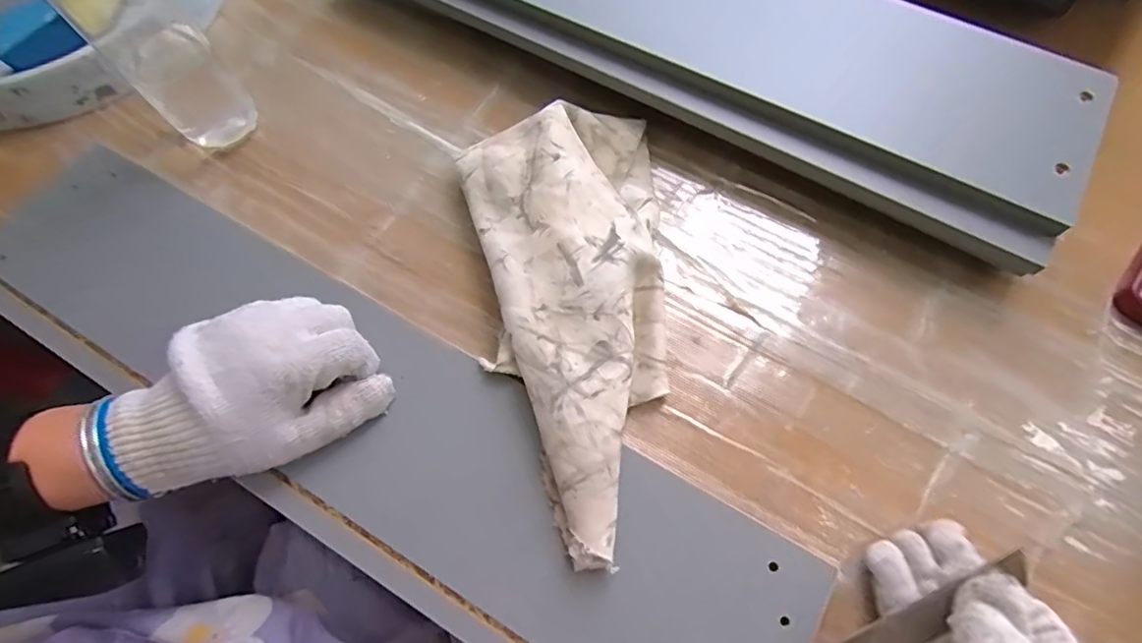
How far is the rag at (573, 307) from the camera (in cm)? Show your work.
Opposite edges: (550, 103), (605, 568)
True span: about 28.7 cm
Span in the image = sqrt((605 - 550)^2 + (568 - 103)^2) = 468 px
Focal length: about 560 px
Depth = focal length * true span / span in the image = 560 * 28.7 / 468 = 34.3 cm
